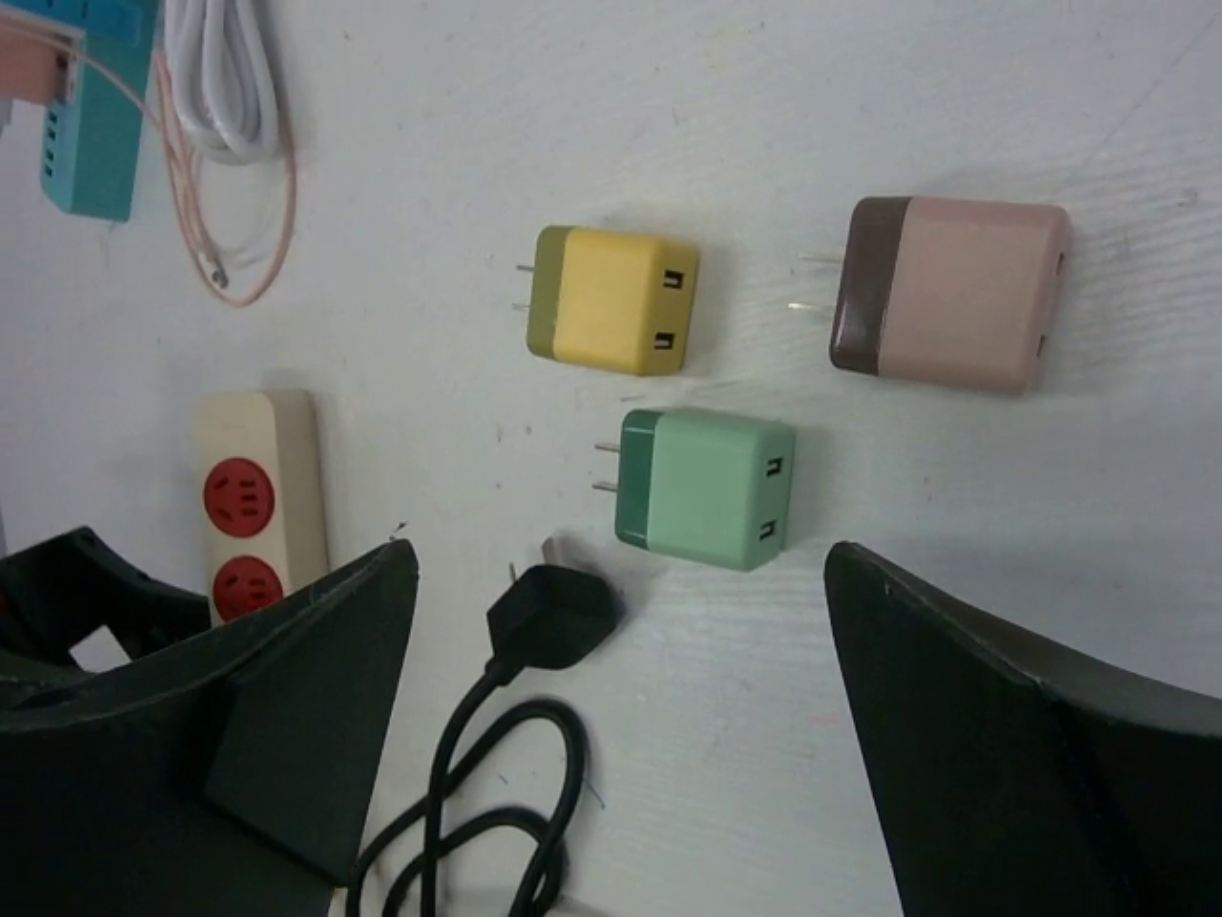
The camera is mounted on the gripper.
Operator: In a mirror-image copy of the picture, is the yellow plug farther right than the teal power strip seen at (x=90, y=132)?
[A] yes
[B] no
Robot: B
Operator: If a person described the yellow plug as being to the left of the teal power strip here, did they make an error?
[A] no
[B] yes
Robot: B
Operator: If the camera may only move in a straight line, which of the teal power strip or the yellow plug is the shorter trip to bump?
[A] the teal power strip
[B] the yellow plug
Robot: B
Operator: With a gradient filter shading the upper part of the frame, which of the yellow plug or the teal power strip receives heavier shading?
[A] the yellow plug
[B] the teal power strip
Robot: B
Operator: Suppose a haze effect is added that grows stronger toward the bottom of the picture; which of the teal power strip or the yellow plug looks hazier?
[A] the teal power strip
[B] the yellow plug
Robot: B
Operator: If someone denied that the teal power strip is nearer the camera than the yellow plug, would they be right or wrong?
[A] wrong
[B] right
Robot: B
